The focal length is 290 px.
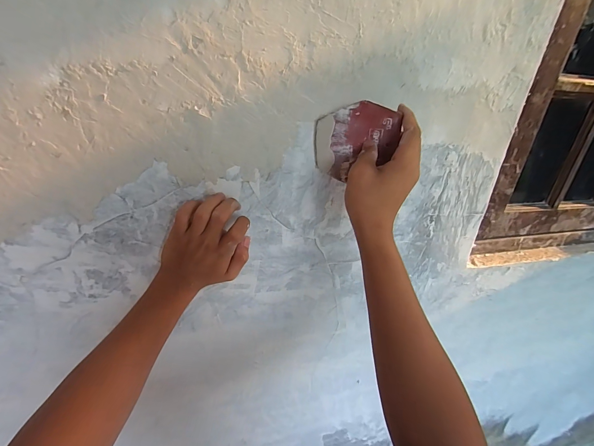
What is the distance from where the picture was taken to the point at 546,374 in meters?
0.805

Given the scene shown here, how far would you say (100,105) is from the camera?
0.287 m

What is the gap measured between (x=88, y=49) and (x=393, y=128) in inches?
12.38

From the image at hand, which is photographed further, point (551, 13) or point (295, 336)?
point (295, 336)

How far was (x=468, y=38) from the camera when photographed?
1.139 ft

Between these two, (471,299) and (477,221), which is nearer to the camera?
(477,221)

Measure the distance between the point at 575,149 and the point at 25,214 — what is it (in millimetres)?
832

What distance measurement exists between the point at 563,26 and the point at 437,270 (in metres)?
0.396

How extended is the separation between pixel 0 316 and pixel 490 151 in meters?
0.704

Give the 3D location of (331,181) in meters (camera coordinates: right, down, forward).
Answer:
(0.047, -0.057, 0.389)

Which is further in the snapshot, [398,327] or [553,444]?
[553,444]

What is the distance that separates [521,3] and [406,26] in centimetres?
15.3

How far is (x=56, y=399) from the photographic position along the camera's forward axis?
0.799 feet

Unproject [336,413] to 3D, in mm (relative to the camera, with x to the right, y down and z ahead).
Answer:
(93, 446, 669)

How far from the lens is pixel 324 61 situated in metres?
0.319

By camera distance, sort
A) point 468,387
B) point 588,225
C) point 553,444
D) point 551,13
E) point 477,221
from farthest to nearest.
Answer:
point 553,444
point 468,387
point 588,225
point 477,221
point 551,13

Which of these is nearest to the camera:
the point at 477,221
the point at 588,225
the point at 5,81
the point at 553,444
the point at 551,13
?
the point at 5,81

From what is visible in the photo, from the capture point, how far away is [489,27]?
0.347 meters

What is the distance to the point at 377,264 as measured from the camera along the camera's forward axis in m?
0.299

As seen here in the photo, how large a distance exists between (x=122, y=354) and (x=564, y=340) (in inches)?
38.99

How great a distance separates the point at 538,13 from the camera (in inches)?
13.86

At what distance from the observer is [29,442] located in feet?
0.708

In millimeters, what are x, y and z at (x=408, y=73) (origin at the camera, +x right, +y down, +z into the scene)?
(135, -182, 348)
